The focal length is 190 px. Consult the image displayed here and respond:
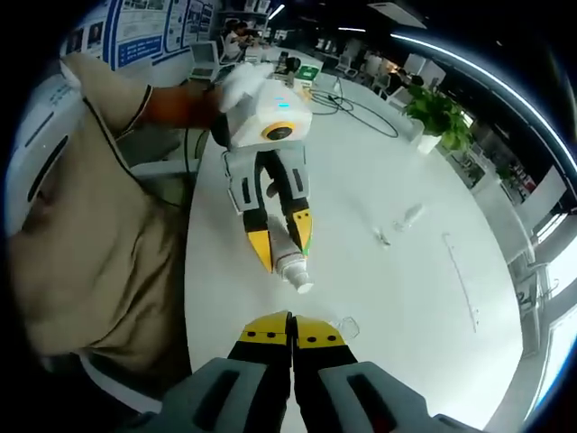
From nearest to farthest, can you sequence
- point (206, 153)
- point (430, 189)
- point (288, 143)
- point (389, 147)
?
point (288, 143), point (206, 153), point (430, 189), point (389, 147)

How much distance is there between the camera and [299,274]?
0.175 metres

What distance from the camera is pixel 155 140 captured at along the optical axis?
32.04 inches

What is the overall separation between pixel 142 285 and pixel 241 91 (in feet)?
0.865

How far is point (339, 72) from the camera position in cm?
378.0

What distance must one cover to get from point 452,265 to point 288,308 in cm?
41.8

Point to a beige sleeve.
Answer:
(110,88)

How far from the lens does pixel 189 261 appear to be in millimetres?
223

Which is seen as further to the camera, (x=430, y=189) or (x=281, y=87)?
(x=430, y=189)

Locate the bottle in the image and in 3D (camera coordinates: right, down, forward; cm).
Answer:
(290, 265), at (-0.6, 4.1, 18.0)

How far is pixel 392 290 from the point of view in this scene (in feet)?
0.910

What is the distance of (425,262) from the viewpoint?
1.092 ft

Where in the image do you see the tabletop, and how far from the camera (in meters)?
(397,307), 0.260 meters

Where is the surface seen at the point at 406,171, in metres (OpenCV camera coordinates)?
(0.355, -0.164, 0.534)

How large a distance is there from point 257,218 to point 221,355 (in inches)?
6.51

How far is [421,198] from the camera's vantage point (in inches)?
18.55

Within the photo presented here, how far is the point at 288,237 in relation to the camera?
0.212 metres

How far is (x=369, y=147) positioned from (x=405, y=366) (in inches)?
23.00

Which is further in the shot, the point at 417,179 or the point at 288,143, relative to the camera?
the point at 417,179

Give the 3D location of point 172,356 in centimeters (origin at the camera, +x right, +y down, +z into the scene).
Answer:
(-18.7, 20.2, 18.7)
